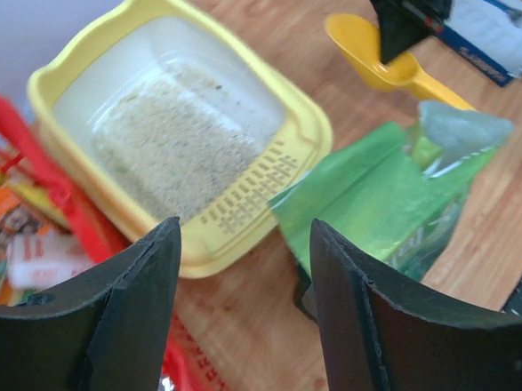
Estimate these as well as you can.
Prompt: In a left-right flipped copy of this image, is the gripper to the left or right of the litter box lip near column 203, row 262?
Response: left

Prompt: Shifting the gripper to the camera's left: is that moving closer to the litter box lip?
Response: yes

